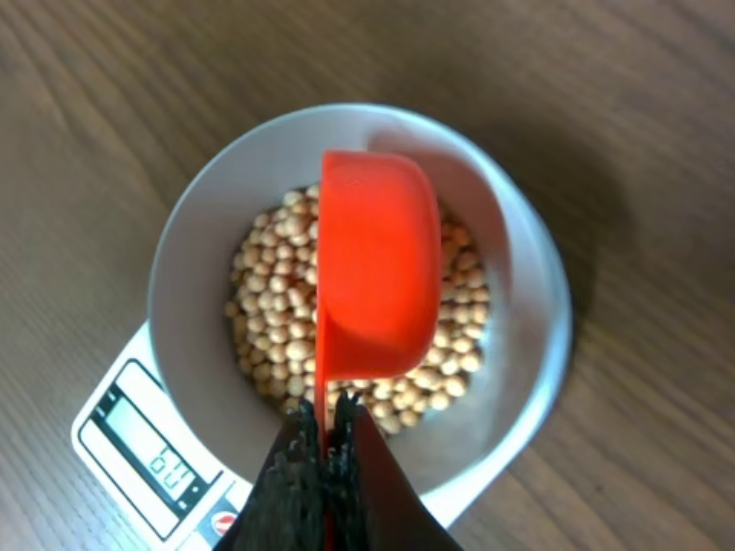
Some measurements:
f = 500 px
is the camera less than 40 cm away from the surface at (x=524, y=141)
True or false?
True
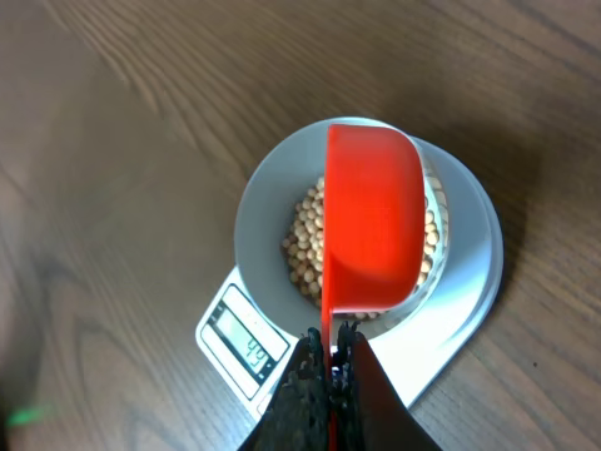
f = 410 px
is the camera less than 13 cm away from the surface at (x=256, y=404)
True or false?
False
